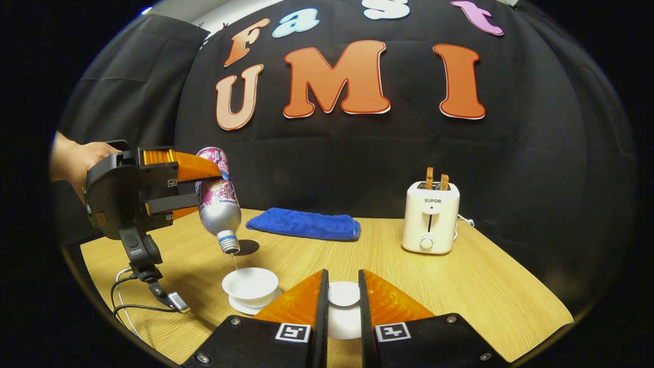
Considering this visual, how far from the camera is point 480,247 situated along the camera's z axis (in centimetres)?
35.3

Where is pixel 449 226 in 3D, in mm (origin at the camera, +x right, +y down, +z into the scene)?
(254, 101, 345)

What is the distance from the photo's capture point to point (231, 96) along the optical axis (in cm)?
73.0

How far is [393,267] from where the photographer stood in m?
0.35

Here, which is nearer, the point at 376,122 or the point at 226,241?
the point at 226,241

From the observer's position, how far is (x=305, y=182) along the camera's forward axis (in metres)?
0.71

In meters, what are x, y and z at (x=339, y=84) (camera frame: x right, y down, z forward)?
(0.037, -0.364, 0.563)

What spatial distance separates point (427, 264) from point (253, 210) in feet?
2.31

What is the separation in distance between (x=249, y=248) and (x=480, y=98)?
0.81 metres

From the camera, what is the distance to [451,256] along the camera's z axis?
0.35m

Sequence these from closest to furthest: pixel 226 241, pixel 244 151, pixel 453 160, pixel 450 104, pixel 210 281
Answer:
1. pixel 226 241
2. pixel 210 281
3. pixel 450 104
4. pixel 453 160
5. pixel 244 151

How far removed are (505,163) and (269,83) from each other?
0.88 metres

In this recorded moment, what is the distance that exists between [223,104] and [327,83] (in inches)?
20.16

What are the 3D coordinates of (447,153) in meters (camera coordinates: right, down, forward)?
(0.355, -0.105, 0.498)

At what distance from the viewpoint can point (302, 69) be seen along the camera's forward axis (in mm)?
595

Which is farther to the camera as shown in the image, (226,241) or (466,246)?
(466,246)

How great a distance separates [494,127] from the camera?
1.310ft

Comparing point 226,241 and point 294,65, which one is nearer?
point 226,241

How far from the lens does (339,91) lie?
1.870ft

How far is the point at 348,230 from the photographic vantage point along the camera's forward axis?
1.746 feet

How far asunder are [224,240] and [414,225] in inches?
14.36

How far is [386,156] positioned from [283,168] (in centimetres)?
37.4

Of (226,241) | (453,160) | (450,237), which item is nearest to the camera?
(226,241)
